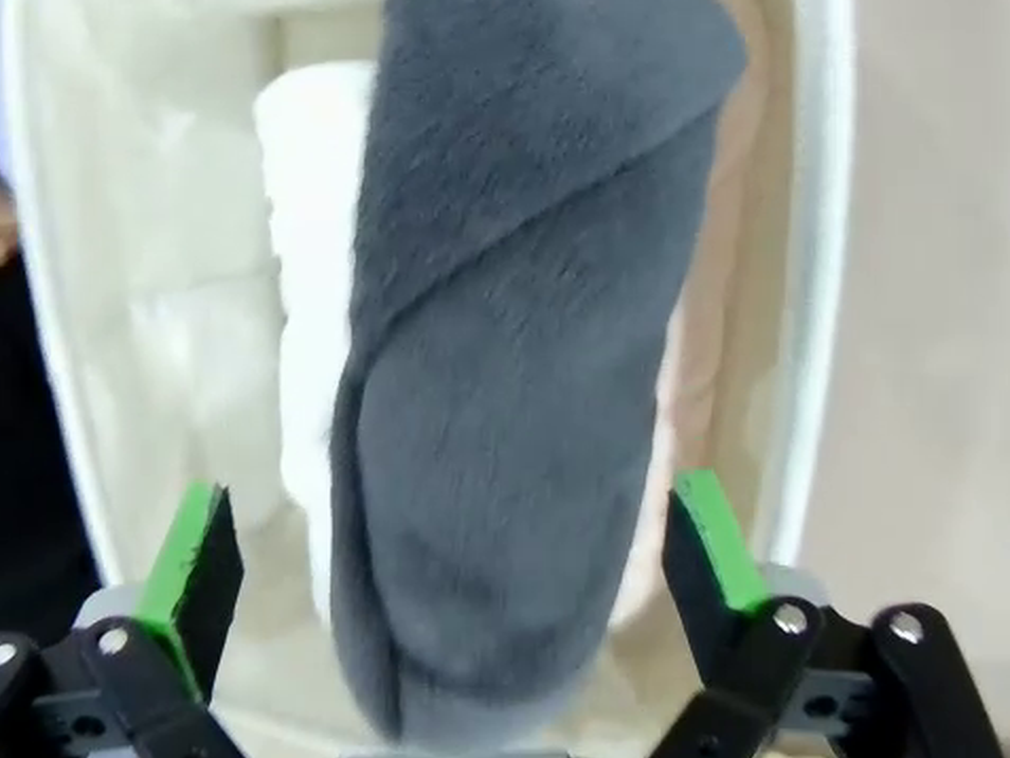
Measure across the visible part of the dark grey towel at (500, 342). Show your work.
Actual size ≈ 6.7 cm
Edge pixels: (350, 321), (660, 366)
Apparent size = √((660 − 350)² + (366 − 321)²) = 313 px
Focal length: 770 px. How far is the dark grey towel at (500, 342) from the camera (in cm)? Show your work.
Depth = focal length × actual size ÷ apparent size = 770 × 6.7 ÷ 313 = 16.5 cm
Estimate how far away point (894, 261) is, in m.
0.248
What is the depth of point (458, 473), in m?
0.159
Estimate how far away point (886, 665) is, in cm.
7.7
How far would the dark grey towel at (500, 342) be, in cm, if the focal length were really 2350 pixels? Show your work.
Depth = focal length × actual size ÷ apparent size = 2350 × 6.7 ÷ 313 = 50.3 cm
